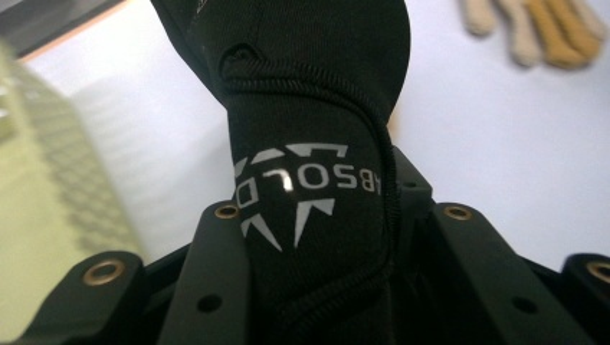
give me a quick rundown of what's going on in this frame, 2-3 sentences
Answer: A stitched black fabric item, which looks like a glove, is between the dark gripper fingers, with light printed lettering and pointed shapes on it. Below is a white surface with a blurry textured container on the left. At the top right are some tan and brown finger shapes that look like another glove.
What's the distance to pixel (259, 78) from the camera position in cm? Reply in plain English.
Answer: That's 7.7 cm.
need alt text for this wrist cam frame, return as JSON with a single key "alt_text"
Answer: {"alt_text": "A dark fabric item with light lettering between a robot gripper's fingers, above a white surface"}
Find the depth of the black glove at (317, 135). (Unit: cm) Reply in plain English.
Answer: About 7.3 cm.
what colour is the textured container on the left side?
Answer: It's a pale yellow-green.
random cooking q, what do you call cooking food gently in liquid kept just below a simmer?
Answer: Poaching
